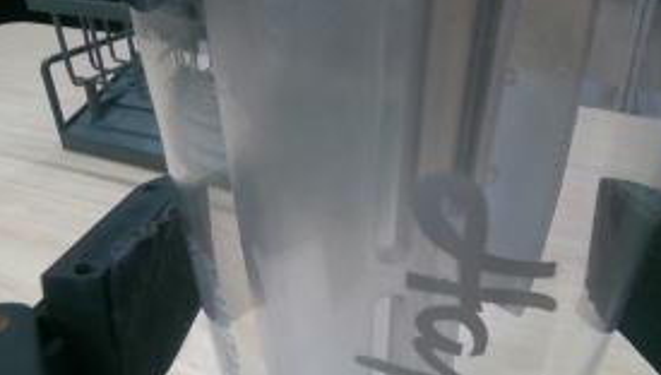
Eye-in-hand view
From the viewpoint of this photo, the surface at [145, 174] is 33.6 centimeters away.
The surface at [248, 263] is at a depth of 6.8 centimeters.
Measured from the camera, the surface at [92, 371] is 7.0 centimeters away.
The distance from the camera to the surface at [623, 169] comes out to 5.6 centimeters.
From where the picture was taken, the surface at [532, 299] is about 6.3 centimeters away.
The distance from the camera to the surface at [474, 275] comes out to 6.1 centimeters.
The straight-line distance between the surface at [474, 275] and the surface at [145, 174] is 30.7 centimeters.
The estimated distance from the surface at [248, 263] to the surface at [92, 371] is 2.5 centimeters.
